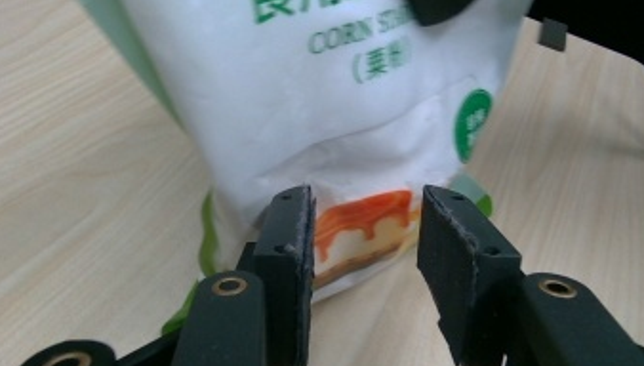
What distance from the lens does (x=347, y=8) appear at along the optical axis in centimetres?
9.9

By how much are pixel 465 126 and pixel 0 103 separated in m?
0.219

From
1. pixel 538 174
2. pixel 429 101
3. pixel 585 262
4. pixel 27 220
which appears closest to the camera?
pixel 429 101

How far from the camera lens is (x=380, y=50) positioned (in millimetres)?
107

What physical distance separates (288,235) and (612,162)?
0.802 ft

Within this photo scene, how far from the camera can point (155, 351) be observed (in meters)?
0.064

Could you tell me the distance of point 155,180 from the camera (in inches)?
7.47

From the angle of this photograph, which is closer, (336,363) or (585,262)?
(336,363)

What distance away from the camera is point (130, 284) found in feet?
0.515

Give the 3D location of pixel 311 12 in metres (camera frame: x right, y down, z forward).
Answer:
(-0.002, -0.039, 0.096)

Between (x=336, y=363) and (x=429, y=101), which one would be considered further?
(x=336, y=363)

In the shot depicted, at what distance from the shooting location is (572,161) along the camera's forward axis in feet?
0.779

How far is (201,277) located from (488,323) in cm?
12.0

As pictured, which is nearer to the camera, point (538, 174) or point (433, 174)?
point (433, 174)

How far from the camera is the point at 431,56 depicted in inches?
4.54

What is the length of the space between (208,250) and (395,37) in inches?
4.34

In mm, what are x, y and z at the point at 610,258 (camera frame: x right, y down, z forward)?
(140, 36, 195)

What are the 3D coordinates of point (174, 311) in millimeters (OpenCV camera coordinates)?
(-55, 48, 153)

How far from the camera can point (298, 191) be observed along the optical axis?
0.343 feet

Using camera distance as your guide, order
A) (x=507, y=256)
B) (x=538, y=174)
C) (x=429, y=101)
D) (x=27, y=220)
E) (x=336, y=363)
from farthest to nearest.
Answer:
(x=538, y=174) > (x=27, y=220) > (x=336, y=363) > (x=429, y=101) > (x=507, y=256)

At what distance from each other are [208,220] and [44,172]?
77 mm

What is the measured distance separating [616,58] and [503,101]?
14.2 cm

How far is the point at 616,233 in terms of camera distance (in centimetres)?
20.6
